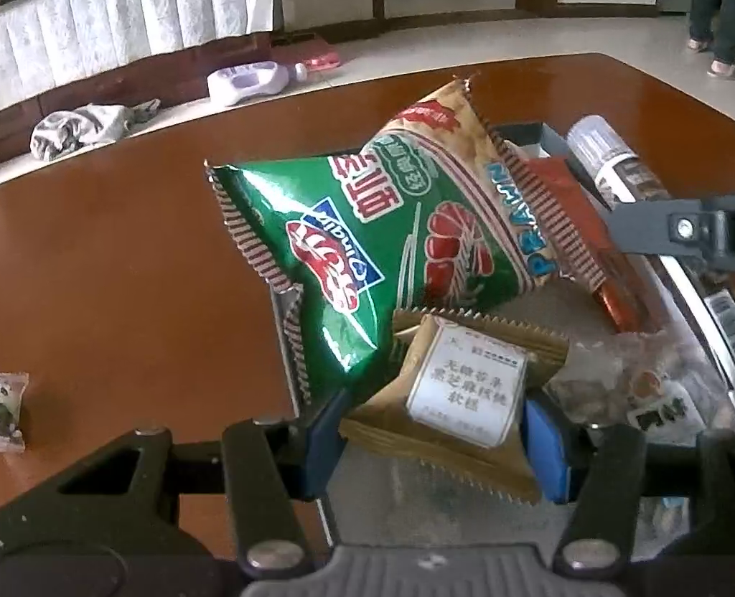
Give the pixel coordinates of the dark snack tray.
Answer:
[390, 500]

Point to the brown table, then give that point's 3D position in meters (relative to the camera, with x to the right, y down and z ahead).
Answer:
[61, 294], at (-0.174, 0.000, 0.267)

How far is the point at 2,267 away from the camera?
29.0 centimetres

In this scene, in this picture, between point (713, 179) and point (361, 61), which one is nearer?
point (713, 179)

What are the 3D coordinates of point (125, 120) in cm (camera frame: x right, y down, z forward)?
(-77.2, -54.4, 149.3)

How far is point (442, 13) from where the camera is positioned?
216.2 cm

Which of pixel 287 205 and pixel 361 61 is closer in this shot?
pixel 287 205

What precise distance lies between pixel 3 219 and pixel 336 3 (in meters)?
1.975

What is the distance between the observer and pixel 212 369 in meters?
0.226

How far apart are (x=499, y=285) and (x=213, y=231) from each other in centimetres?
19.2

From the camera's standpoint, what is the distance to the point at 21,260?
0.964 feet

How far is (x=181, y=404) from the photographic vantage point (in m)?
0.213

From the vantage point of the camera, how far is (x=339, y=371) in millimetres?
148

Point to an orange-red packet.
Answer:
(596,220)

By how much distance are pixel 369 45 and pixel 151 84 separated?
0.887 m

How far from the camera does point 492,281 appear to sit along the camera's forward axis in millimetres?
158

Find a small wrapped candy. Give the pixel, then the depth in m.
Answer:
(3, 409), 0.196 m

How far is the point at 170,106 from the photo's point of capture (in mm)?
1618

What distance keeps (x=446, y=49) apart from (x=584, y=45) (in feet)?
2.102

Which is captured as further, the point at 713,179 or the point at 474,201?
the point at 713,179

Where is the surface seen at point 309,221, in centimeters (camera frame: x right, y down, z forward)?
(-1.6, -2.1, 14.5)

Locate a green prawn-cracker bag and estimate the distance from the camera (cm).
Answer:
[378,236], 14.3 cm

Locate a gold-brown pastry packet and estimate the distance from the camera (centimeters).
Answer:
(455, 393), 12.5 centimeters
